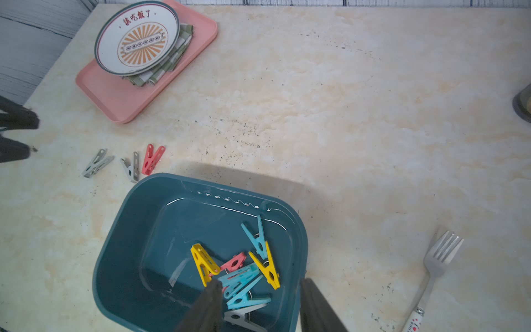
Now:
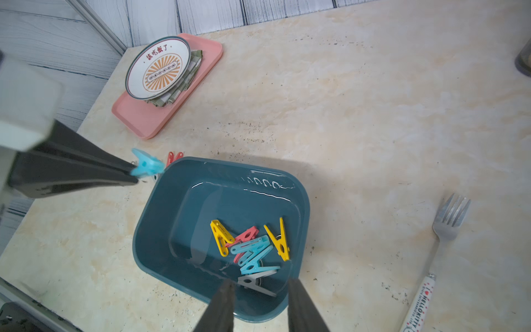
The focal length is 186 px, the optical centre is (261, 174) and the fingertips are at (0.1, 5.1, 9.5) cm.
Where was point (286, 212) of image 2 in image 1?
[277, 235]
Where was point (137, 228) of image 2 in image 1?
[102, 253]
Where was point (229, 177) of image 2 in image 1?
[212, 196]
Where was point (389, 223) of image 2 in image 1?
[383, 253]
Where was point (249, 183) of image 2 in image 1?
[236, 203]
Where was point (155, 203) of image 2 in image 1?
[123, 223]
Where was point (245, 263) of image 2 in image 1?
[232, 296]
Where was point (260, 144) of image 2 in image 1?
[255, 149]
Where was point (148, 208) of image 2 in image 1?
[116, 228]
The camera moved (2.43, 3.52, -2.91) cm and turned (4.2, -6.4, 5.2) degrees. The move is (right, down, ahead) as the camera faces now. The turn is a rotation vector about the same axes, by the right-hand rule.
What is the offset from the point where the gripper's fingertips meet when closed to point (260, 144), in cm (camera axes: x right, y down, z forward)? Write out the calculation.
Match in image 1: (255, 149)
Lens distortion: small
Corrected for the turn = (255, 149) rotated by (-4.2, 6.4, -5.2) degrees = (274, 162)
Shift in y = 162 − 144 = 18 px
Pixels from centre = 162 − 174 = -12 px
Depth = (focal length × move down − pixels from centre × move ahead) / shift = (186 × 3.52 − (-12) × (-2.91)) / 18 = (654.72 − 34.92) / 18 = 619.8 / 18 = 34.4 cm
Right of the camera ≈ -0.3 cm
Down from the camera ≈ -5.1 cm
Offset = (right, down, depth) − fingertips = (-0.3, -5.1, 34.4) − (0.1, 5.1, 9.5) = (-0.4, -10.2, 24.9) cm
Would the fingertips close on that exact spot? no
